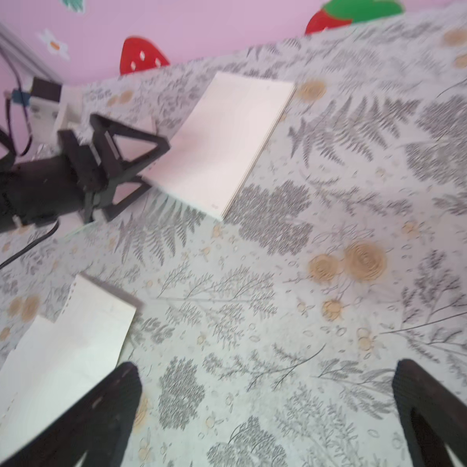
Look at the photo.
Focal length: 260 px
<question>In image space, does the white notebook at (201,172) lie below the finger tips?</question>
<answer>no</answer>
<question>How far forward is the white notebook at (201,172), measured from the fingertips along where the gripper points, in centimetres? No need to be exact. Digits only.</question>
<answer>32</answer>
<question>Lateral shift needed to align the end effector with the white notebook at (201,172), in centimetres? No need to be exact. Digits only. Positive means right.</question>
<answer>-10</answer>
